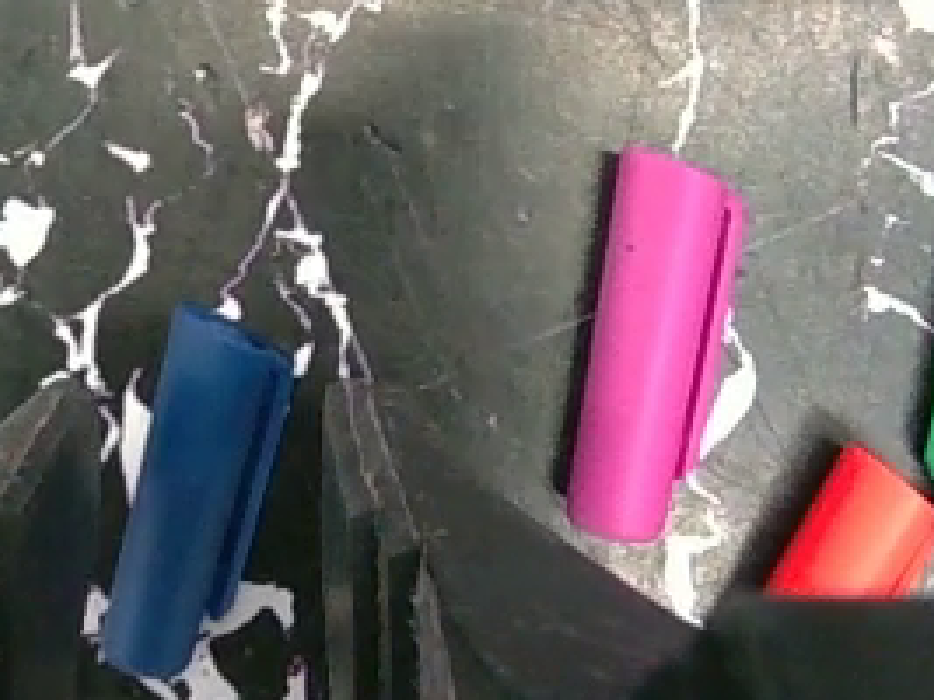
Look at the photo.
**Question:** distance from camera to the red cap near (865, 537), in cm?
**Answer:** 14.5 centimeters

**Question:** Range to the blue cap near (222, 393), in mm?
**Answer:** 151 millimeters

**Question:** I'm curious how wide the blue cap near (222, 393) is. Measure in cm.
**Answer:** 1.4 centimeters

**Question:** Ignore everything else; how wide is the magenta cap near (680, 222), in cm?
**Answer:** 1.5 centimeters

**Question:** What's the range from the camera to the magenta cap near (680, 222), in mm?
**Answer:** 143 millimeters

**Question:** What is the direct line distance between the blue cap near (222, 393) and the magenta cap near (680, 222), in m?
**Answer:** 0.052 meters

